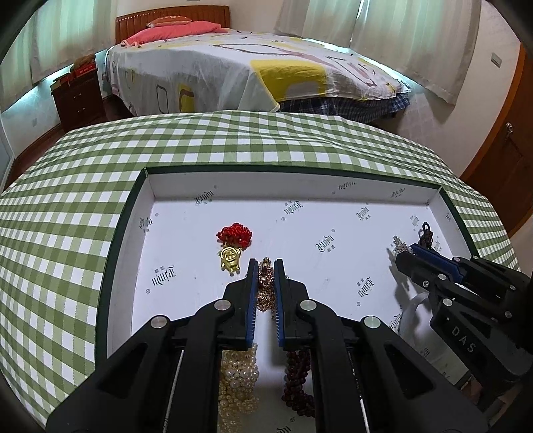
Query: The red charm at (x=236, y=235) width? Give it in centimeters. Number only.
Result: 2.2
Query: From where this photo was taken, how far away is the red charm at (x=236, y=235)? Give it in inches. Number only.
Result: 5.7
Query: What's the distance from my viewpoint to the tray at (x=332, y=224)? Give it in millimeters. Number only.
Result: 174
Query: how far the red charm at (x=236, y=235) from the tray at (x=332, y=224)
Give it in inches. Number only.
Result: 3.3
